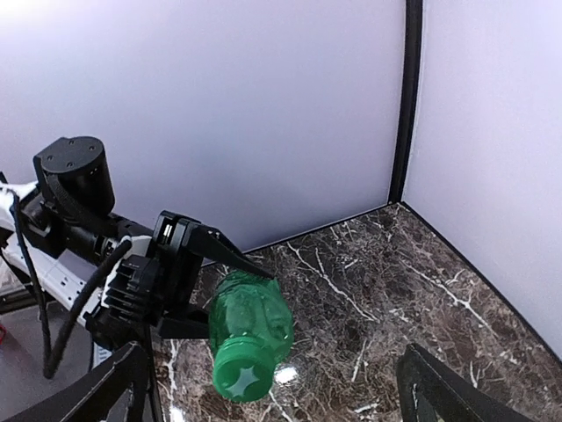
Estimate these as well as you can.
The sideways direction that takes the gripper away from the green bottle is right.
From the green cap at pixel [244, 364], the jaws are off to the right as seen in the photo.
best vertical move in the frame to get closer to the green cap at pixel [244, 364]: down
